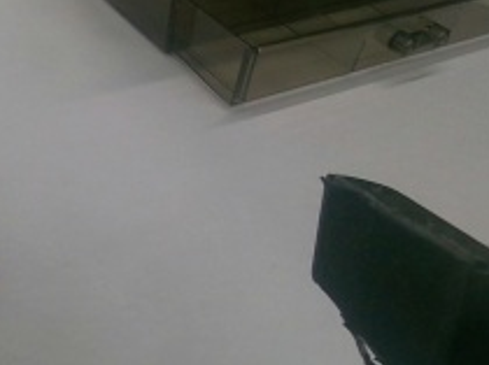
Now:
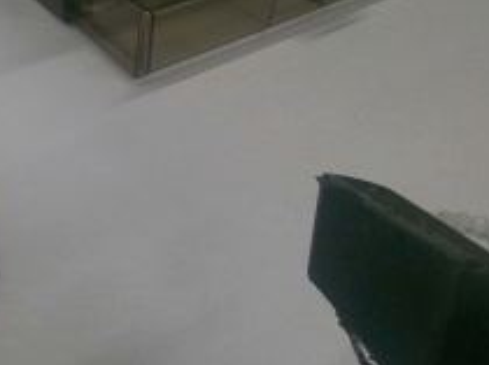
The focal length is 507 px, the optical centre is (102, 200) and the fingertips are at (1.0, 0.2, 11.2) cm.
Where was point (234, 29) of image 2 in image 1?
[321, 70]
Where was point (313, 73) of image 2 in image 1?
[393, 116]
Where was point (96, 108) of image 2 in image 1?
[194, 129]
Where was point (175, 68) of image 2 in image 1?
[267, 100]
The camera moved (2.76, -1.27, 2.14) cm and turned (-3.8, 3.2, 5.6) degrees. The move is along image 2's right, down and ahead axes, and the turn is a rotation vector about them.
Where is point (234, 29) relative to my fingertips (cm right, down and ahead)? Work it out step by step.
Same point in image 1: (321, 70)
Lens distortion: small
Corrected for the turn = (321, 70) rotated by (3.8, -3.2, -5.6) degrees = (277, 17)
Shift in x = 277 − 234 = 43 px
Pixels from centre = 277 − 102 = 175 px
Depth = (focal length × move right − pixels from centre × move ahead) / shift = (507 × 2.76 − 175 × 2.14) / 43 = (1399.32 − 374.5) / 43 = 1024.82 / 43 = 23.8 cm
Right of the camera = (x − centre x) × depth / focal length = (234 − 102) × 23.8 / 507 = 6.2 cm
Down from the camera = (y − centre y) × depth / focal length = (29 − 200) × 23.8 / 507 = -8.0 cm
Offset = (right, down, depth) − fingertips = (6.2, -8.0, 23.8) − (1.0, 0.2, 11.2) = (5.2, -8.2, 12.6) cm
Is that point where the fingertips would close? no
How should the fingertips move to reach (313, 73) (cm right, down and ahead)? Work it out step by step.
Same point in image 1: (393, 116)
Lens distortion: small
Corrected for the turn = (393, 116) rotated by (3.8, -3.2, -5.6) degrees = (350, 58)
Shift in x = 350 − 313 = 37 px
Pixels from centre = 350 − 102 = 248 px
Depth = (focal length × move right − pixels from centre × move ahead) / shift = (507 × 2.76 − 248 × 2.14) / 37 = (1399.32 − 530.72) / 37 = 868.6 / 37 = 23.5 cm
Right of the camera = (x − centre x) × depth / focal length = (313 − 102) × 23.5 / 507 = 9.8 cm
Down from the camera = (y − centre y) × depth / focal length = (73 − 200) × 23.5 / 507 = -5.9 cm
Offset = (right, down, depth) − fingertips = (9.8, -5.9, 23.5) − (1.0, 0.2, 11.2) = (8.8, -6.1, 12.3) cm
Is that point where the fingertips would close? no
